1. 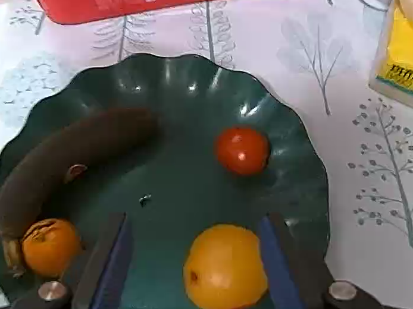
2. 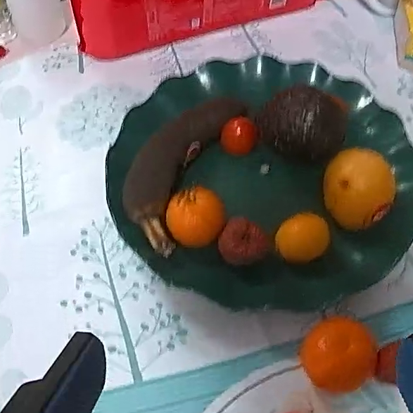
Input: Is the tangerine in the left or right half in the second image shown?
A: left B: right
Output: B: right
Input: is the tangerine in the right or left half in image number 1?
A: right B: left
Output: B: left
